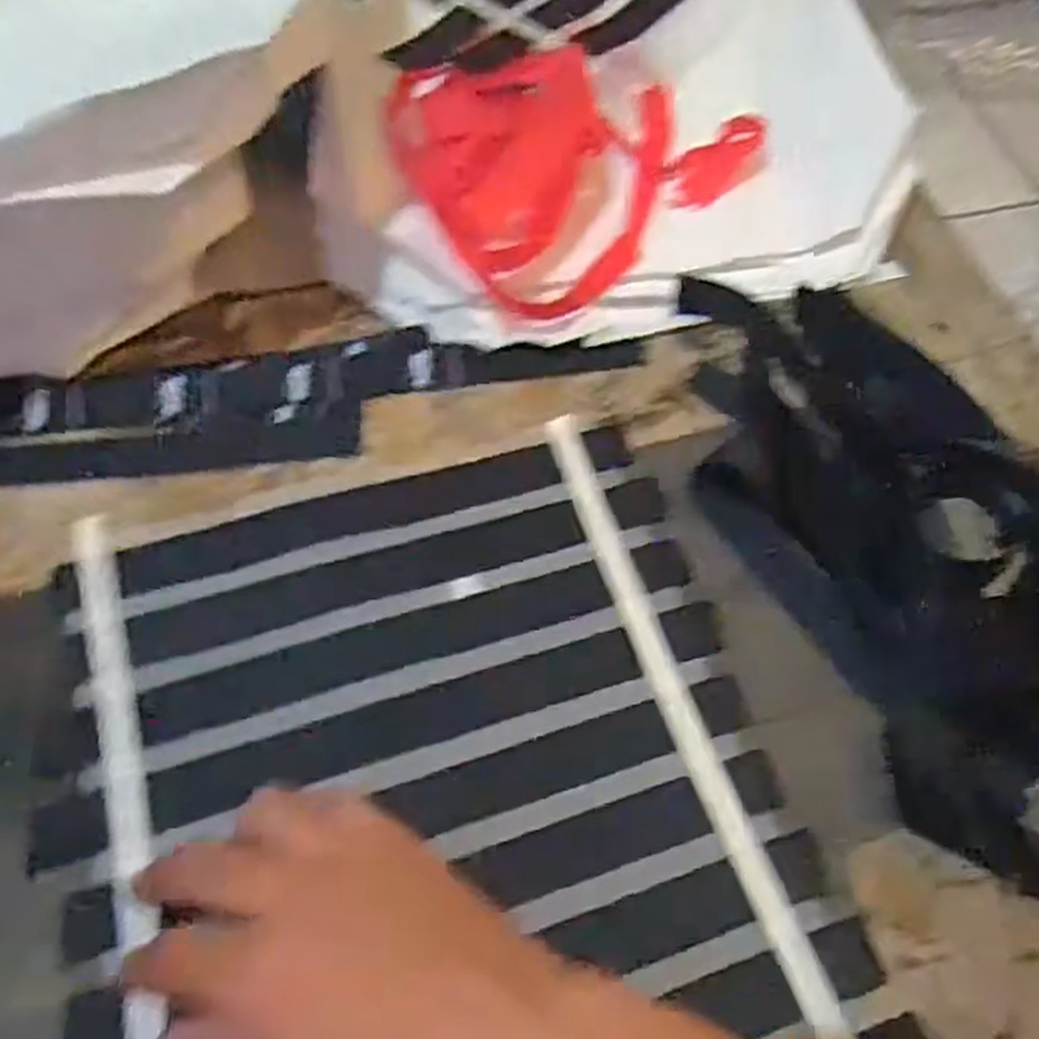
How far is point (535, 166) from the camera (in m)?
0.471
